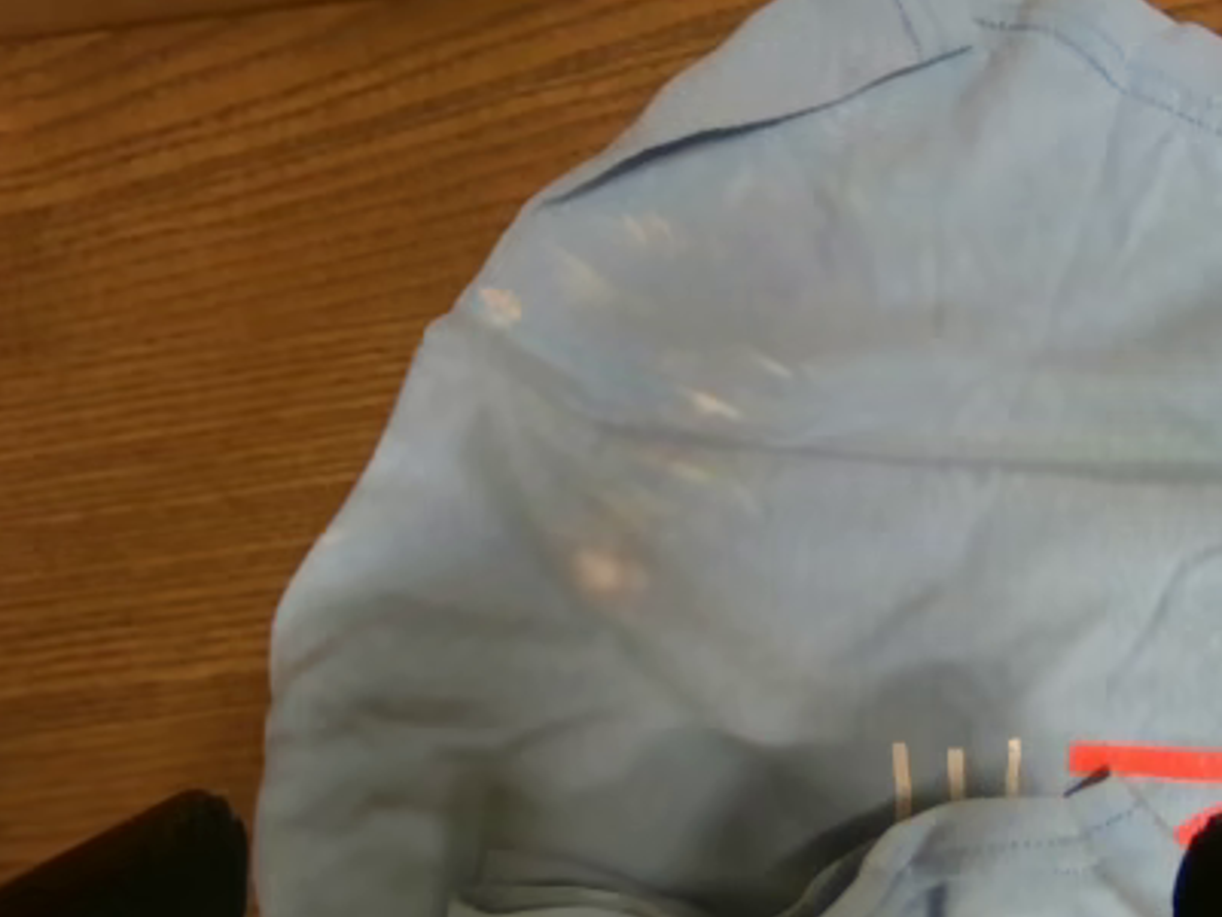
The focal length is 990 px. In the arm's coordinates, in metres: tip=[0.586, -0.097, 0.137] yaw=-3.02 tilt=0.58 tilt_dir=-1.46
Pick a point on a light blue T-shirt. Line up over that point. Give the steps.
Light blue T-shirt: pixel (903, 507)
Where the gripper would land: (709, 717)
Error right in the image ~ 0.046 m
Error up in the image ~ 0.050 m
Image right, in the arm's axes = (cos(yaw), sin(yaw)) = (cos(-3.02), sin(-3.02)) = (-0.993, -0.121)
Image up, in the arm's axes = (-sin(yaw), cos(yaw)) = (0.121, -0.993)
Move = error right * image right + error up * image up = 0.046 * (-0.993, -0.121) + 0.050 * (0.121, -0.993) = (-0.040, -0.055) m
Goal = tip + move = (0.586, -0.097) + (-0.040, -0.055) = (0.546, -0.152) m
Length of the move = sqrt((-0.040)**2 + (-0.055)**2) = 0.068 m
Lined up to begin with (within 0.02 m)? 0.068 >= 0.02, so no
